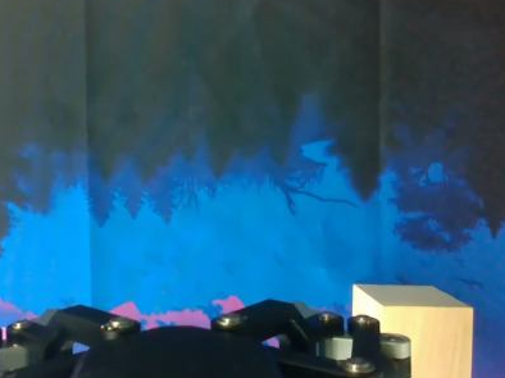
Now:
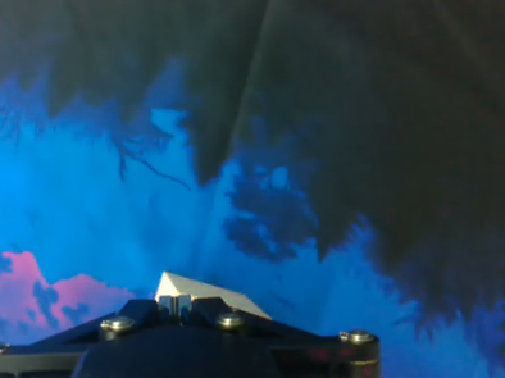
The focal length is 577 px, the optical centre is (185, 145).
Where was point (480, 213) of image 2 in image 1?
out of view
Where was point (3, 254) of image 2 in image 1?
[213, 302]
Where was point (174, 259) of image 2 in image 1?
[360, 270]
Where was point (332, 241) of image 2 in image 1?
[501, 216]
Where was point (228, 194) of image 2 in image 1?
[392, 200]
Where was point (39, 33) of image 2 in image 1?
[188, 110]
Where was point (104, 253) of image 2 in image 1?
[296, 280]
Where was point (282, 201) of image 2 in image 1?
[443, 193]
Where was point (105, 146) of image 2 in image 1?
[271, 189]
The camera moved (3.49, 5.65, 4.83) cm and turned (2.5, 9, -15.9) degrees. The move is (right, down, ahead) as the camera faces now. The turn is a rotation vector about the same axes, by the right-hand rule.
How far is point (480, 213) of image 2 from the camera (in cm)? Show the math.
Same point in image 1: out of view, so can't triangulate
Depth by eye ≈ 42.5 cm
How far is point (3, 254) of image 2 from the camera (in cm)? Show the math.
Same point in image 1: (213, 302)
Lens distortion: small
Corrected for the turn = (213, 302) rotated by (-2.5, -9, 15.9) degrees = (74, 320)
Disparity in x = 74 - 3 = 71 px
Pixels from centre = 74 - 185 = -111 px
Depth = (focal length × move right - pixels from centre × move ahead) / disparity = (577 × 3.49 - (-111) × 4.83) / 71 = (2013.73 - (-536.13)) / 71 = 2549.86 / 71 = 35.9 cm
